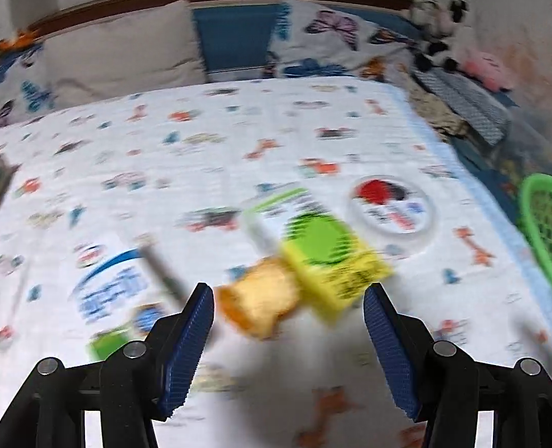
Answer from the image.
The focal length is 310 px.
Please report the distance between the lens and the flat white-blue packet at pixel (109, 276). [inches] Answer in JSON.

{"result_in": 7.5}

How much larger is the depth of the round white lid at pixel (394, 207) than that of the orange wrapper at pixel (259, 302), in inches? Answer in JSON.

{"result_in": 2.8}

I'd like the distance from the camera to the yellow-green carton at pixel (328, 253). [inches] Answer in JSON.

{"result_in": 8.1}

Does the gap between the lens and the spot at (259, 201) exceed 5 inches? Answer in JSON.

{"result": true}

